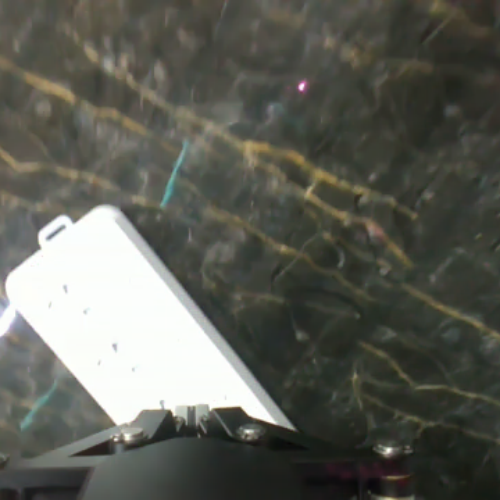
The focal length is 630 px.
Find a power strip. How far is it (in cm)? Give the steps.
Location: (124, 322)
Edges: (88, 392), (196, 306)
Apparent span = sqrt((196 - 88)**2 + (392 - 306)**2) = 138 px
Real span ~ 7.6 cm
Depth = focal length * real span / apparent span = 630 * 7.6 / 138 = 34.7 cm
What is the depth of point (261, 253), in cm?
35.2
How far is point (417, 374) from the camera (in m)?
0.361
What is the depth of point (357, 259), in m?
0.348
